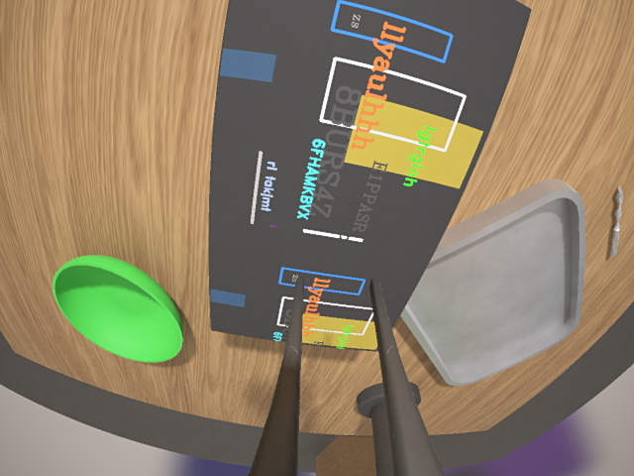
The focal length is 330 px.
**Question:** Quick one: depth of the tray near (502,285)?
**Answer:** roughly 28.8 centimetres

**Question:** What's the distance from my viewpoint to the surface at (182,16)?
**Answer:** roughly 15.6 centimetres

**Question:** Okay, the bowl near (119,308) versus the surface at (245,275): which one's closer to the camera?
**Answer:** the surface at (245,275)

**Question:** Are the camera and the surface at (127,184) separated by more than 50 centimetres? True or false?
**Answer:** false

